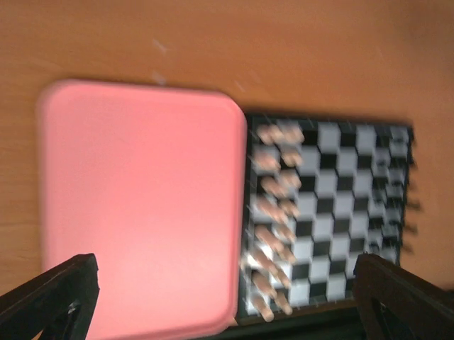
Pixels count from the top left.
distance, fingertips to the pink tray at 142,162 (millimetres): 252
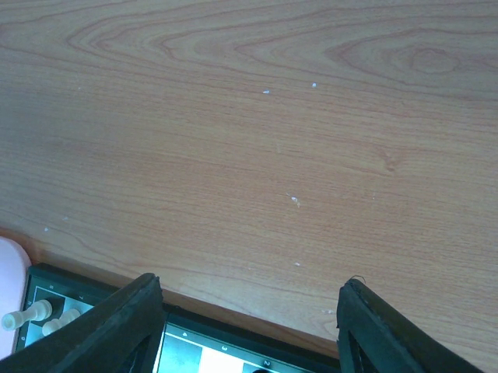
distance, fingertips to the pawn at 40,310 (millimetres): 242
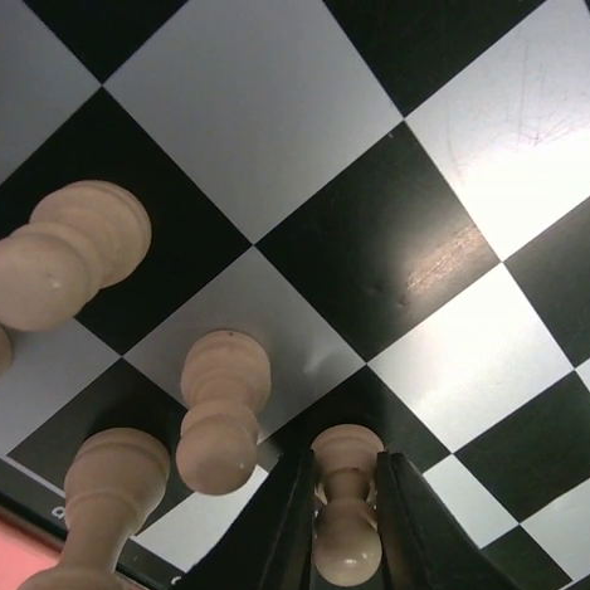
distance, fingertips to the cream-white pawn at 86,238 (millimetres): 64
